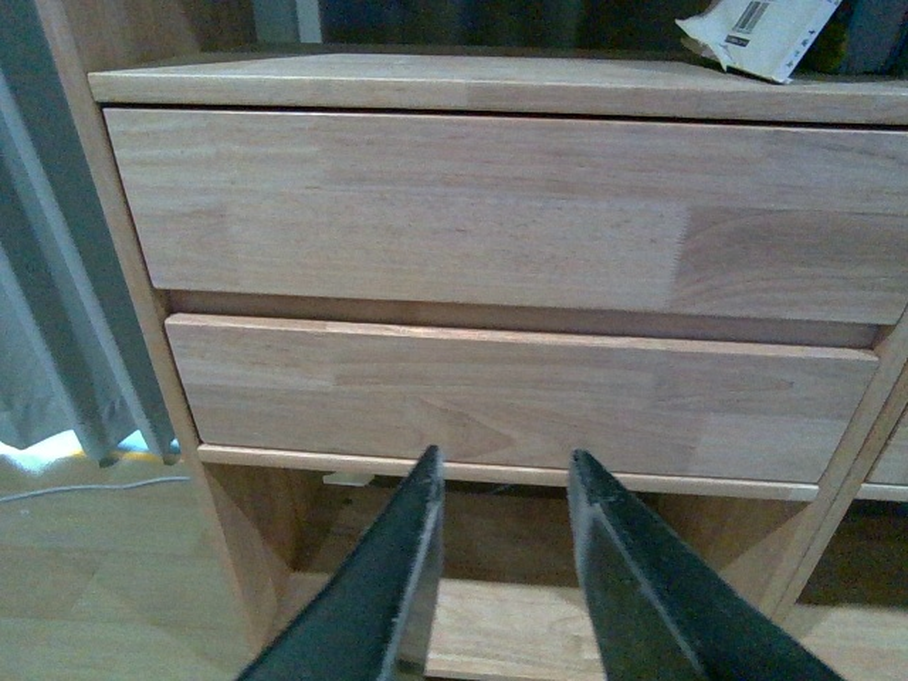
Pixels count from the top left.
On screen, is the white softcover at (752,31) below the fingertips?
no
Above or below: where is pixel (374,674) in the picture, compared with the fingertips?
below
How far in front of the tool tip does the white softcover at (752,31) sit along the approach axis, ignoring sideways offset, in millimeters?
358
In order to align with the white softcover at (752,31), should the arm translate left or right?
right
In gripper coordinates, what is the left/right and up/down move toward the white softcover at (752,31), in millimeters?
right 194, then up 65
